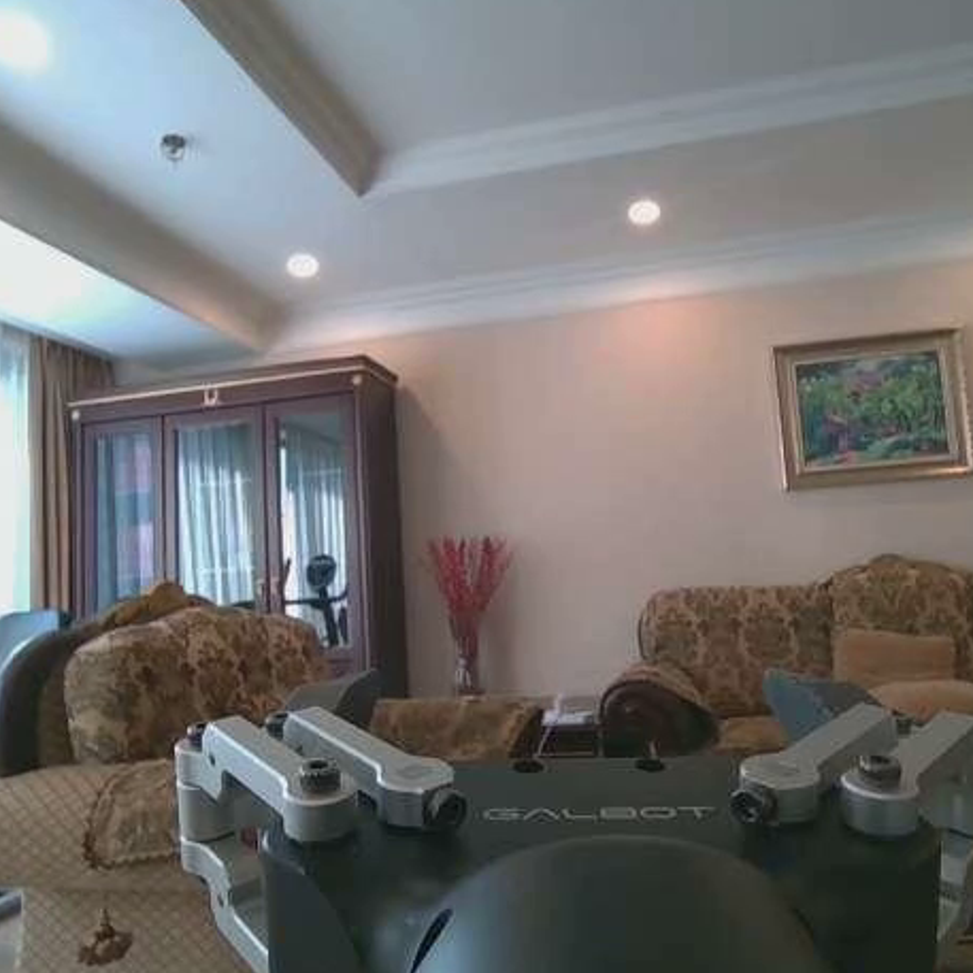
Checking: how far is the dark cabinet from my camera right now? The depth is 378 centimetres.
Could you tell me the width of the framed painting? Around 77 centimetres across.
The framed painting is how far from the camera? The framed painting sits about 360 centimetres away.
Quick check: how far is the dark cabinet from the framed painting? Close to 284 centimetres.
